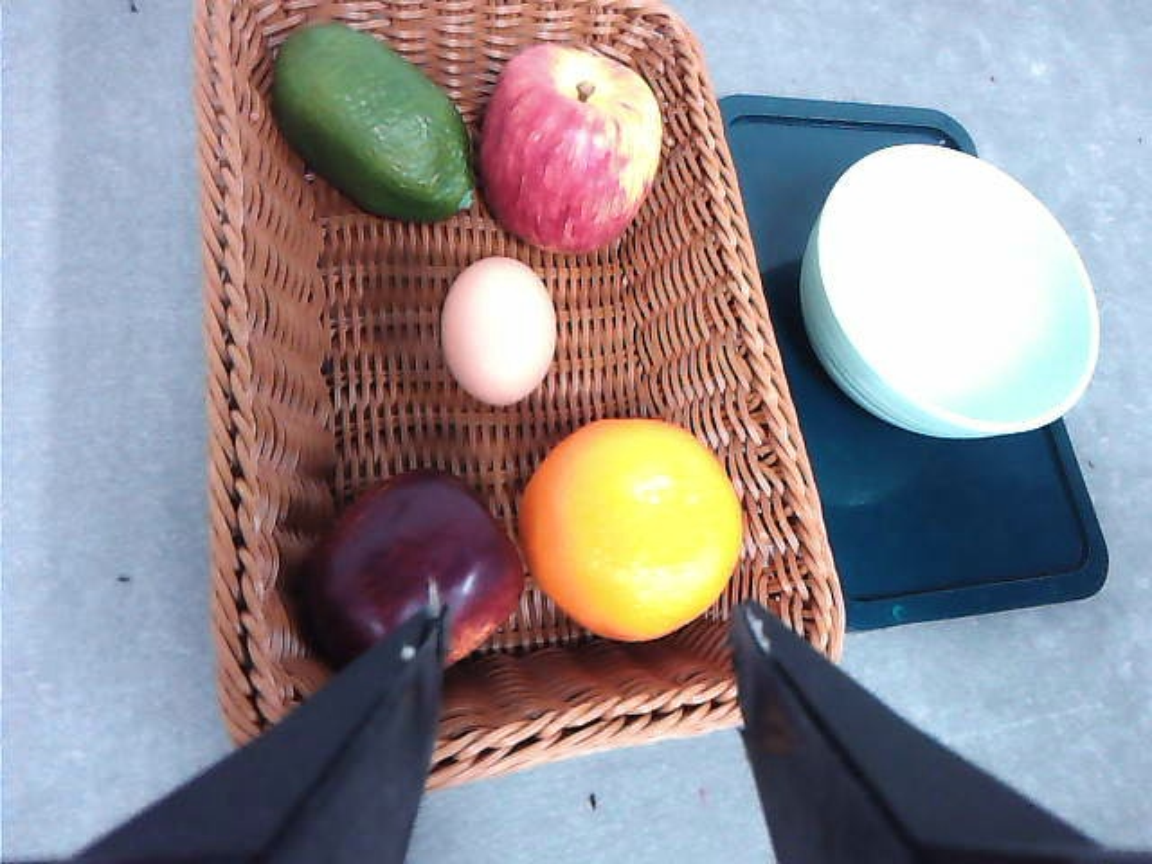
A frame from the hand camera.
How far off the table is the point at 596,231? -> 4.8 centimeters.
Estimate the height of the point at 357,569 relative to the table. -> 6.8 centimeters.
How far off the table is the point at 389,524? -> 7.0 centimeters.
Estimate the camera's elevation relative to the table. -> 31.7 centimeters.
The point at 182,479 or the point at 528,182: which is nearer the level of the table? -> The point at 182,479.
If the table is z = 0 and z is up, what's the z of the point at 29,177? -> 0.0 centimeters.
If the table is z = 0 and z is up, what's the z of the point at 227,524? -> 6.5 centimeters.
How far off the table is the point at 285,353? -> 3.9 centimeters.
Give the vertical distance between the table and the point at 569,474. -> 6.4 centimeters.
